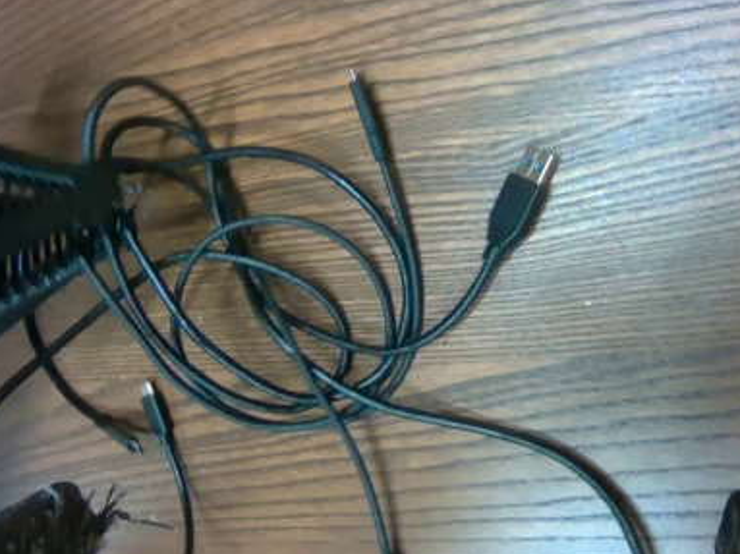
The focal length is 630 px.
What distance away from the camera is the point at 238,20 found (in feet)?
0.988

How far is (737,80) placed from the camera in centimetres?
21.1

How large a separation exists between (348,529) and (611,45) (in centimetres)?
24.6

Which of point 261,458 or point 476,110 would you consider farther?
point 261,458

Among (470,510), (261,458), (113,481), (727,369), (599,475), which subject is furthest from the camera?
(113,481)

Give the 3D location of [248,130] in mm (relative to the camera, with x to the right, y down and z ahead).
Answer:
(-57, -70, 305)

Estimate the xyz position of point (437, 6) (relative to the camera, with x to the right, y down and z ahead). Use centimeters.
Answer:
(2.8, -11.0, 25.7)

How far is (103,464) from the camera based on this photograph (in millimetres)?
380

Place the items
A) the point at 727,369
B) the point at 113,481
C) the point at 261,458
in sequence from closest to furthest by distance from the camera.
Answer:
the point at 727,369, the point at 261,458, the point at 113,481

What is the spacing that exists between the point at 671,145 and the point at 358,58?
135 mm

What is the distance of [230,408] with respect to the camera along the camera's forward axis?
0.321m

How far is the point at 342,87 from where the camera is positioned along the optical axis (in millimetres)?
280

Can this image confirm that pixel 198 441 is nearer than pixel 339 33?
No

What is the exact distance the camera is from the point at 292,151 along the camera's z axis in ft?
0.959

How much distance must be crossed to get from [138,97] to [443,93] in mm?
168

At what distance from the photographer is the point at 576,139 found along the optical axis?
238mm

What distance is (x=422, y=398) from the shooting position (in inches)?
11.03

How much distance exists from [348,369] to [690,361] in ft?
0.484

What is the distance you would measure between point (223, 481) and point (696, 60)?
29.6 cm

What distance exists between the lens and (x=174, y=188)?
0.330m

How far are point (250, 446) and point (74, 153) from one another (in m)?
0.189

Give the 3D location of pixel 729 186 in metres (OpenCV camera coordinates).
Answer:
(0.128, -0.032, 0.215)
